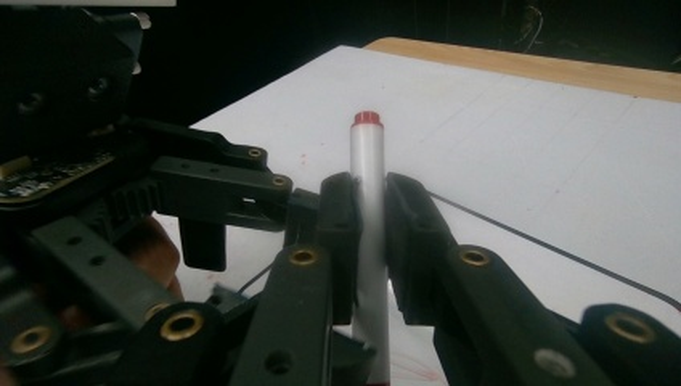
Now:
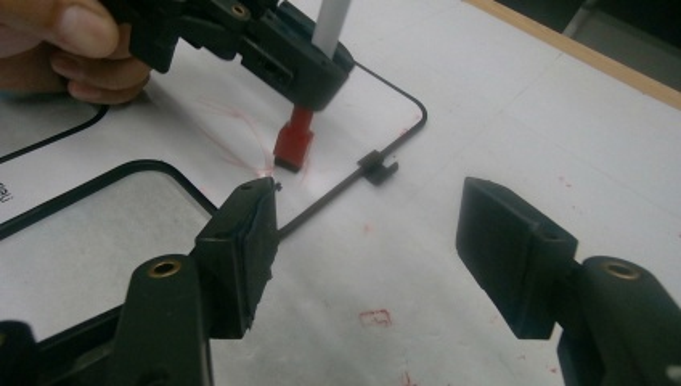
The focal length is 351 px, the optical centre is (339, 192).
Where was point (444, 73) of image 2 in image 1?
[675, 226]
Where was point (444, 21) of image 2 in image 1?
[626, 137]
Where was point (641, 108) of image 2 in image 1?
out of view
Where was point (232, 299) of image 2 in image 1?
on the gripper
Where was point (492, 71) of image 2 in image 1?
out of view
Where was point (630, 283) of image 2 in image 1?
on the gripper
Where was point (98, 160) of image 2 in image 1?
out of view
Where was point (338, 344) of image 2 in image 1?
out of view
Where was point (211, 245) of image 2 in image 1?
on the gripper
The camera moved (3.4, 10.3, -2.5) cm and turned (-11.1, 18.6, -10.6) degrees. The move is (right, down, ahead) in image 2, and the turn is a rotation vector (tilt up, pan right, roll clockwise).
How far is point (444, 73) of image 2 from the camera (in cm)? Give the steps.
Same point in image 1: (675, 226)
Lens distortion: small
Without the rotation = (675, 226) rotated by (11.1, -18.6, 10.6) degrees = (498, 197)
Parallax in y = 197 - 73 = 124 px
Pixels from centre = 197 - 192 = 5 px
Depth = (focal length * move down - pixels from centre * move ahead) / parallax = (351 * 10.3 - 5 * (-2.5)) / 124 = (3615.3 - (-12.5)) / 124 = 3627.8 / 124 = 29.3 cm
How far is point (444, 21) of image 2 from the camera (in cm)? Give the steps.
Same point in image 1: (626, 137)
Lens distortion: small
Without the rotation = (626, 137) rotated by (11.1, -18.6, 10.6) degrees = (487, 118)
Parallax in y = 118 - 21 = 97 px
Pixels from centre = 118 - 192 = -74 px
Depth = (focal length * move down - pixels from centre * move ahead) / parallax = (351 * 10.3 - (-74) * (-2.5)) / 97 = (3615.3 - 185) / 97 = 3430.3 / 97 = 35.4 cm
